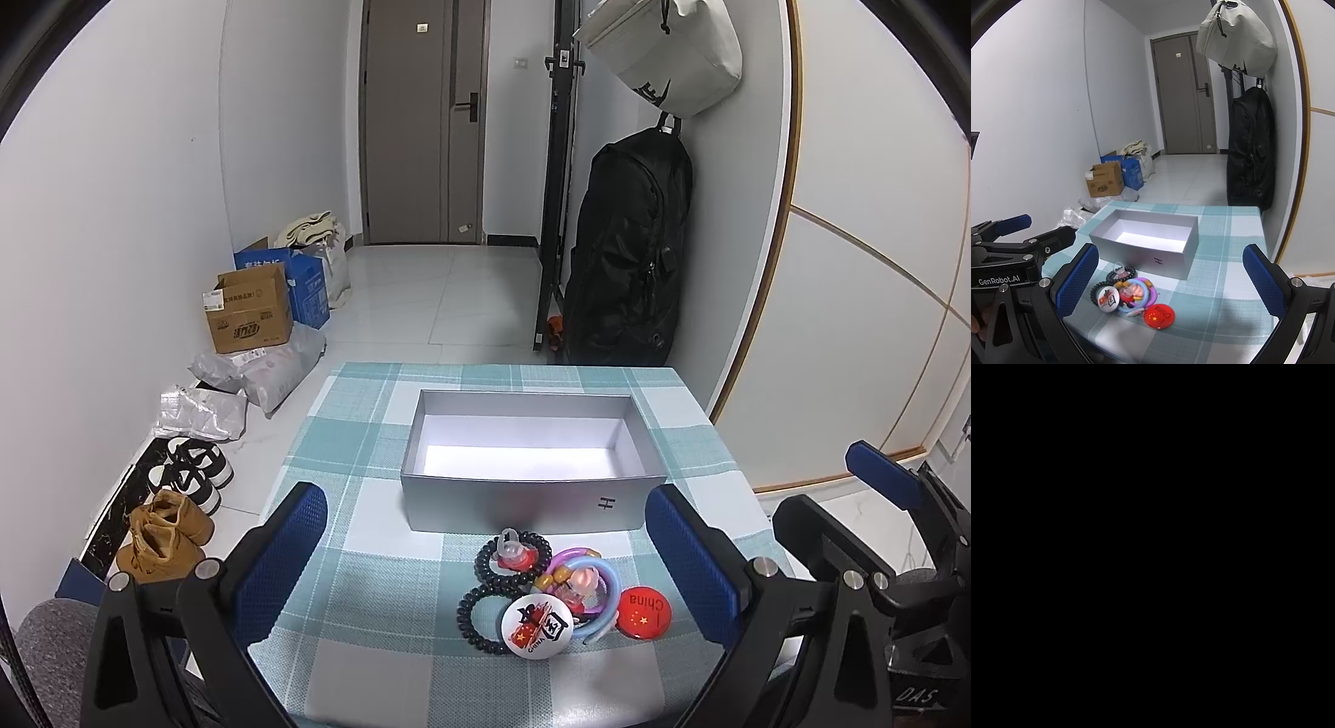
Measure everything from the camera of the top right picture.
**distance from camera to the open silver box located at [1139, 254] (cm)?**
24.9 centimetres.

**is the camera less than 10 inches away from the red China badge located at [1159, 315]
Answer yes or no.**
Yes.

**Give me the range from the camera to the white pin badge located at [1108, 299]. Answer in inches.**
7.8 inches.

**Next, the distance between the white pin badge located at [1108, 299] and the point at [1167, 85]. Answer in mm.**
2695 millimetres.

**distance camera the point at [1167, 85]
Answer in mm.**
2328 millimetres.

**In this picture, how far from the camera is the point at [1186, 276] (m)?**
0.232 metres.

